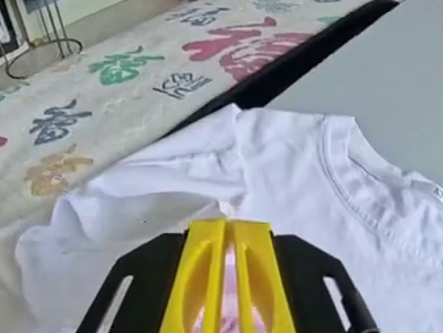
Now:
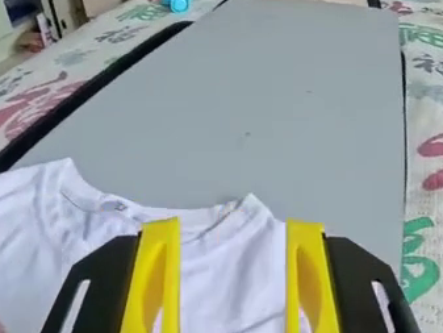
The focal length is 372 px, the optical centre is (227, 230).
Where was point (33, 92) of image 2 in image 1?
[240, 31]
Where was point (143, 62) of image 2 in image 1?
[373, 31]
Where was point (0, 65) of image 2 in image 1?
[131, 0]
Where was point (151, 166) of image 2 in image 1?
[440, 151]
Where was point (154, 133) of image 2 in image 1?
[426, 114]
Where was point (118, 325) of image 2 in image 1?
moved
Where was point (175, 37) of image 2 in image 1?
[392, 13]
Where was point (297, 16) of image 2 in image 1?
out of view
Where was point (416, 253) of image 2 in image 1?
out of view
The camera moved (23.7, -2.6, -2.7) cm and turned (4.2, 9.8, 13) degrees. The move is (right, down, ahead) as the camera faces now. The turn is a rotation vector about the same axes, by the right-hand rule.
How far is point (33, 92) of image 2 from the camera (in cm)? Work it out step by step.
Same point in image 1: (240, 31)
Lens distortion: too large to triangulate
Estimated depth ≈ 66.0 cm
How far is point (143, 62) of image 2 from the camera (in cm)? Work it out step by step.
Same point in image 1: (373, 31)
Lens distortion: too large to triangulate
Estimated depth ≈ 66.7 cm
